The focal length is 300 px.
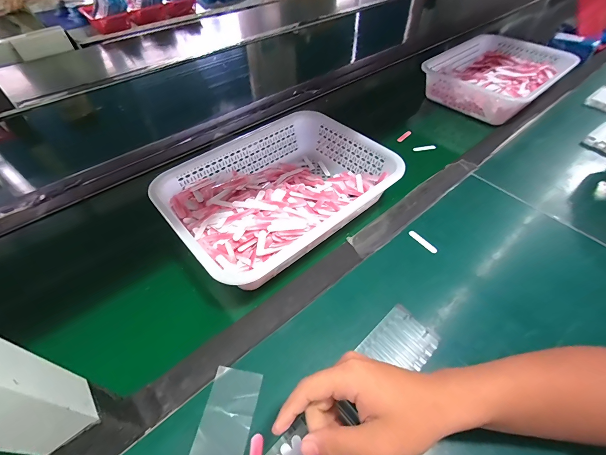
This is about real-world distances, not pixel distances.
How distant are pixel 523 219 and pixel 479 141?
0.345 meters

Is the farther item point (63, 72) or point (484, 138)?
point (63, 72)

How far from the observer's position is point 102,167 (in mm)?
628

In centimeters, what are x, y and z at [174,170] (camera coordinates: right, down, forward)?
(-21.4, -9.4, 49.2)

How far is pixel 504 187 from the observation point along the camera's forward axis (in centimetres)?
57.9

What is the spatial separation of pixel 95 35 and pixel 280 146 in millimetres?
1278

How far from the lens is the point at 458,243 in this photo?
0.488 metres

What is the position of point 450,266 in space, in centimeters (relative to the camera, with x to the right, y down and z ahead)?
(22.4, 5.9, 45.0)

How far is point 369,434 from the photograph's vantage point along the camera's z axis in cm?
22.2

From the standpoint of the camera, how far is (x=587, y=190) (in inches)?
22.84

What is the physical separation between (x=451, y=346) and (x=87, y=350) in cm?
43.9

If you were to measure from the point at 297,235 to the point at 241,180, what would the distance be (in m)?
0.165

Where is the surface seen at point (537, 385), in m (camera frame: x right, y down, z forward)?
(0.199, 0.134, 0.251)

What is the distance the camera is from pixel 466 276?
1.438ft

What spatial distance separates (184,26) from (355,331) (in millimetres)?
1634

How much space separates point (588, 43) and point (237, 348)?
4.706 feet

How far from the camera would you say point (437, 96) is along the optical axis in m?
0.775

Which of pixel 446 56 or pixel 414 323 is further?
pixel 446 56

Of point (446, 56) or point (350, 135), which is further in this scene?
point (446, 56)

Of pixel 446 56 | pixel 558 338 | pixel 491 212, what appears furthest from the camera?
pixel 446 56

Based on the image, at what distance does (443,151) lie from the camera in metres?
0.847

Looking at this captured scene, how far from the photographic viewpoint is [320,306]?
40.1 cm

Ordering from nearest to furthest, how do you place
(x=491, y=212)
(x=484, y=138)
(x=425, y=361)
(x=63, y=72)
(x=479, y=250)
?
(x=425, y=361)
(x=479, y=250)
(x=491, y=212)
(x=484, y=138)
(x=63, y=72)
